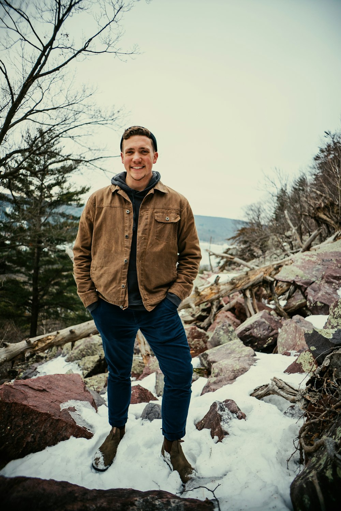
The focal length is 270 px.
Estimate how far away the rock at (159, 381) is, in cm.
378.1
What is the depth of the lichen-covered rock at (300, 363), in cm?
297.5
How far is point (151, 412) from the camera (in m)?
2.725
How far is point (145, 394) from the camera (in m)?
3.338
